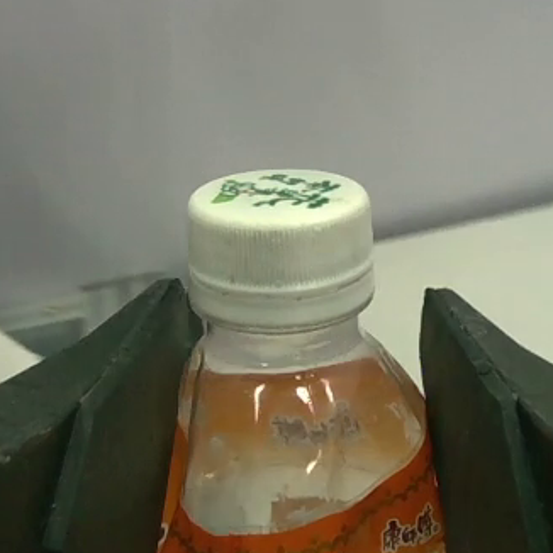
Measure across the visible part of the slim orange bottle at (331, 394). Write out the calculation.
Real span ≈ 3.9 cm
Edges: (182, 394), (419, 394)
Span in the image = 419 − 182 = 237 px
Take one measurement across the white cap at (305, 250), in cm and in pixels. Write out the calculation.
Real span ≈ 2.8 cm
Edges: (189, 250), (370, 250)
Span in the image = 370 − 189 = 181 px
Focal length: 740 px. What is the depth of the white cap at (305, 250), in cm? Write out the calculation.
Depth = focal length × real span ÷ span in the image = 740 × 2.8 ÷ 181 = 11.4 cm
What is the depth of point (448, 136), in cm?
77.5
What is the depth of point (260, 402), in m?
0.110
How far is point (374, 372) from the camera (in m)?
0.118
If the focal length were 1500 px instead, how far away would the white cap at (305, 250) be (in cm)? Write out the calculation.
Depth = focal length × real span ÷ span in the image = 1500 × 2.8 ÷ 181 = 23.2 cm
